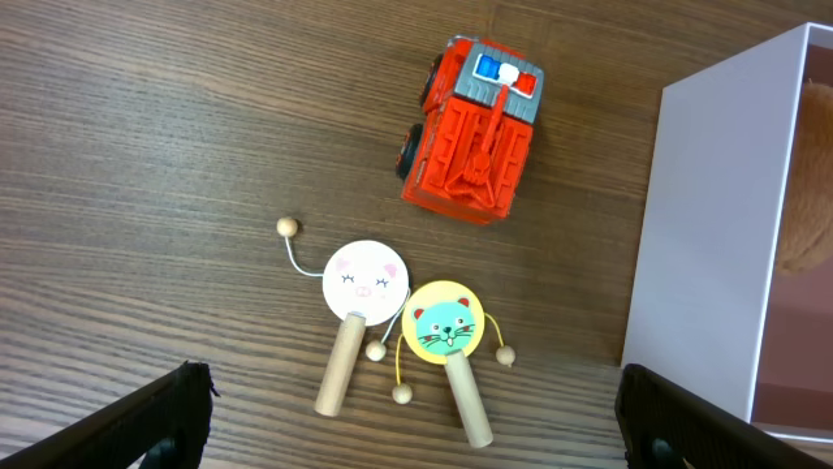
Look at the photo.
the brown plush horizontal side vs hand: Right
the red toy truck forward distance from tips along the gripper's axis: 0.12 m
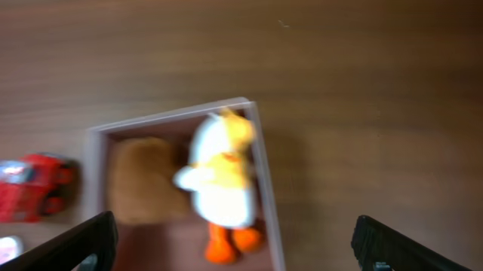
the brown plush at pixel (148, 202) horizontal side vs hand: Left
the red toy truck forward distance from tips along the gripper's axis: 0.20 m
